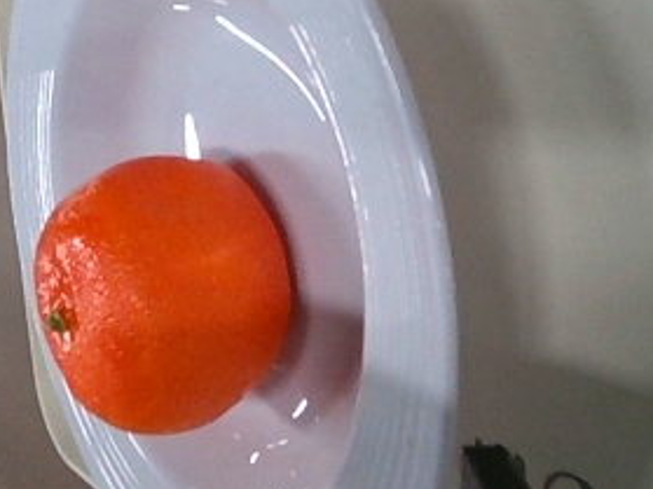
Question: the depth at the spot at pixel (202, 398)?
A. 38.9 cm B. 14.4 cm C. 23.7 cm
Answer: C. 23.7 cm

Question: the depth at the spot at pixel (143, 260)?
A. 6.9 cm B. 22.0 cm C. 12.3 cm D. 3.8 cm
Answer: B. 22.0 cm

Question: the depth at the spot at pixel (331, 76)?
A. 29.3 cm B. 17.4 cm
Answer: B. 17.4 cm

